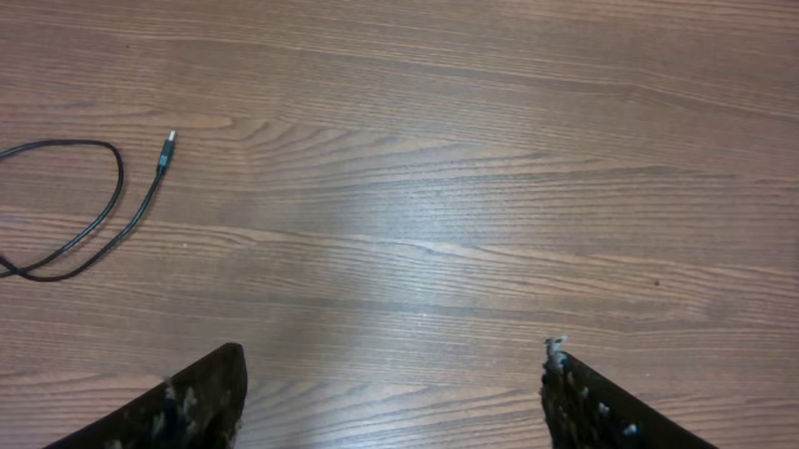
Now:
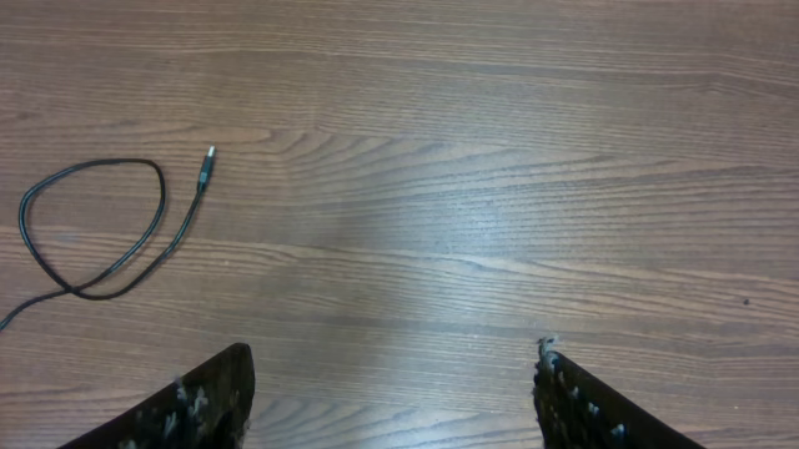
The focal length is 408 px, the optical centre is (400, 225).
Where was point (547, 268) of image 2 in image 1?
[490, 253]
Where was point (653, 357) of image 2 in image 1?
[581, 332]
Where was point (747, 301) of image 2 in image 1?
[657, 282]
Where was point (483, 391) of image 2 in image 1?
[431, 365]
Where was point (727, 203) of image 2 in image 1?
[642, 198]
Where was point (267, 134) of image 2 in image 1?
[229, 121]
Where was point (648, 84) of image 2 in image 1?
[578, 91]
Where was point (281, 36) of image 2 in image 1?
[244, 29]
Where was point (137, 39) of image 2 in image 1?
[95, 21]
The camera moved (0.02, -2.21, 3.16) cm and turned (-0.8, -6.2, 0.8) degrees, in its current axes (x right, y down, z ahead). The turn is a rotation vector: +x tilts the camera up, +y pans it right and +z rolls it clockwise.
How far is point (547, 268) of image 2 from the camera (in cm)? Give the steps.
Match in image 1: (490, 253)
Lens distortion: small
Corrected for the turn = (490, 253) rotated by (0.8, 6.2, -0.8) degrees = (538, 246)
Disparity in y = 246 − 268 = -22 px
Pixels from centre = 246 − 225 = 21 px
Depth = (focal length × move down − pixels from centre × move ahead) ÷ disparity = (408 × (-2.21) − 21 × 3.16) ÷ (-22) = (-901.68 − 66.36) ÷ (-22) = -968.04 ÷ (-22) = 44.0 cm
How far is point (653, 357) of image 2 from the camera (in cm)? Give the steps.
Match in image 1: (581, 332)
Lens distortion: small
Corrected for the turn = (581, 332) rotated by (0.8, 6.2, -0.8) degrees = (637, 329)
Disparity in y = 329 − 357 = -28 px
Pixels from centre = 329 − 225 = 104 px
Depth = (focal length × move down − pixels from centre × move ahead) ÷ disparity = (408 × (-2.21) − 104 × 3.16) ÷ (-28) = (-901.68 − 328.64) ÷ (-28) = -1230.32 ÷ (-28) = 43.9 cm
